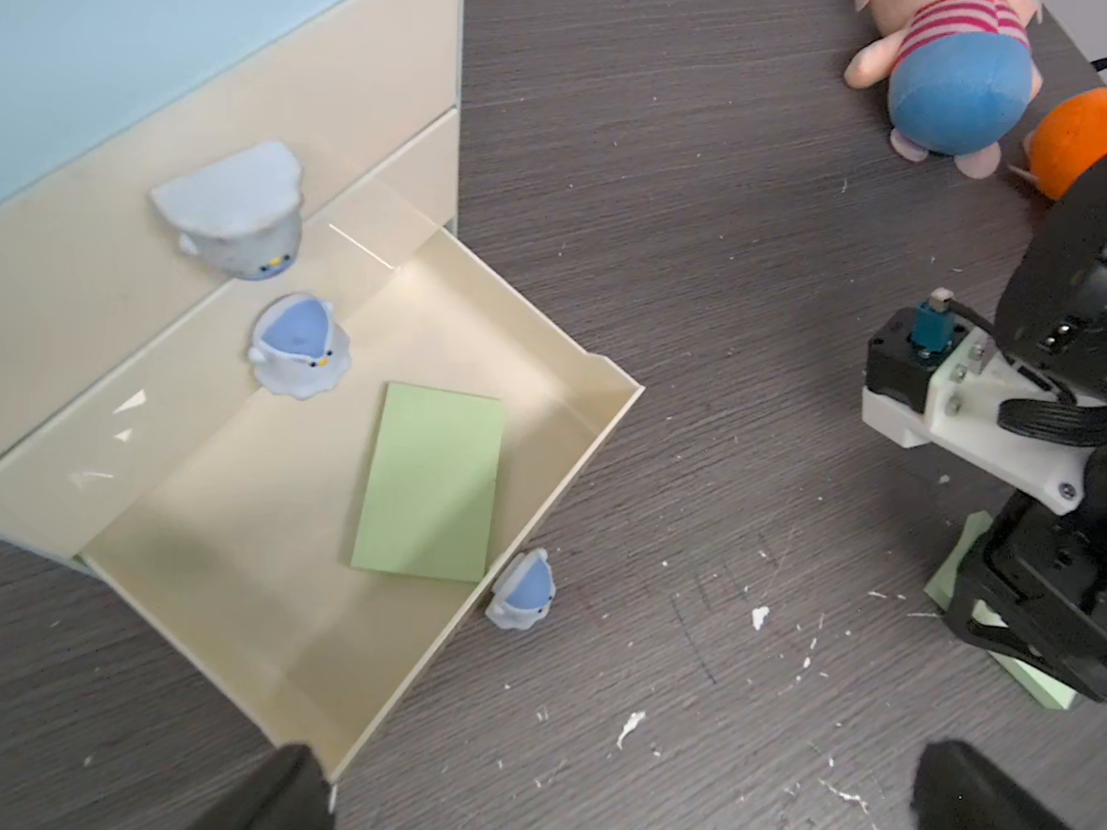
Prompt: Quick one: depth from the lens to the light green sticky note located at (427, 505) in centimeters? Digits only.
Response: 27

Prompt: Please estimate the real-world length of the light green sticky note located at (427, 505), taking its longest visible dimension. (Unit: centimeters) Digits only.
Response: 8

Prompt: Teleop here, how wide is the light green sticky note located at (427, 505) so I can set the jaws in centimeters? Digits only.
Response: 5

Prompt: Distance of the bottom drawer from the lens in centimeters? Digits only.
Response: 24

